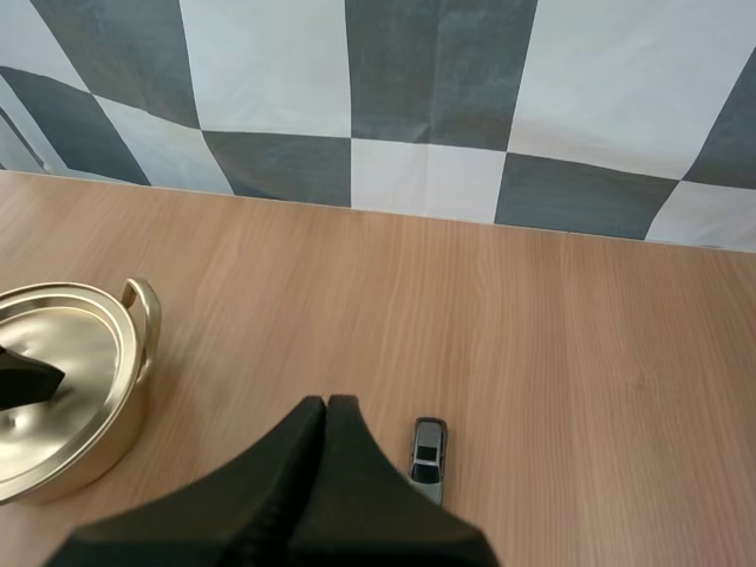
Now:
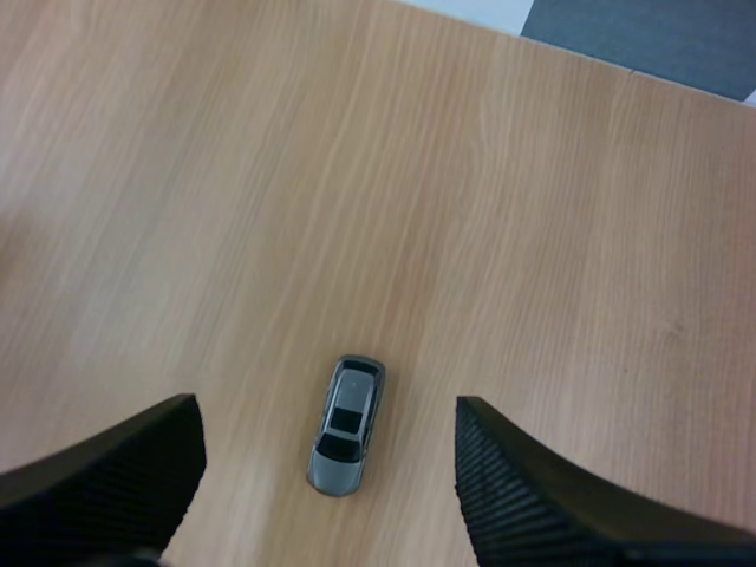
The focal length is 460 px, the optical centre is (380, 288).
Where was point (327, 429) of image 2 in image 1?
[416, 460]
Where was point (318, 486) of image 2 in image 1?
hidden
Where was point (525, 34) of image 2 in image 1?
[496, 222]
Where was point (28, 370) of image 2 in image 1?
[217, 450]
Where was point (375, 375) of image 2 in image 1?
[441, 424]
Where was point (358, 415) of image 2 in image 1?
[434, 449]
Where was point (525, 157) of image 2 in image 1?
[512, 289]
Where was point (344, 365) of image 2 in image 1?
[420, 421]
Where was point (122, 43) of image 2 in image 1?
[262, 258]
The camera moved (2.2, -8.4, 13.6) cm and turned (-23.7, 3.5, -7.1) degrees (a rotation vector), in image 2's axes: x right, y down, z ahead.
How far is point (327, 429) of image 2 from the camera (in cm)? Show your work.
In image 1: (416, 460)
Lens distortion: small
With the camera's turn undone = (416, 460) rotated by (23.7, -3.5, 7.1) degrees = (377, 264)
Shift in y = 264 − 429 = -165 px
Pixels from centre = 264 − 288 = -24 px
Depth = (focal length × move down − pixels from centre × move ahead) / shift = (460 × (-8.4) − (-24) × 13.6) / (-165) = (-3864 − (-326.4)) / (-165) = -3537.6 / (-165) = 21.4 cm
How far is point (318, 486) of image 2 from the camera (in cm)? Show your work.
In image 1: hidden, so can't triangulate
Depth ≈ 21.7 cm
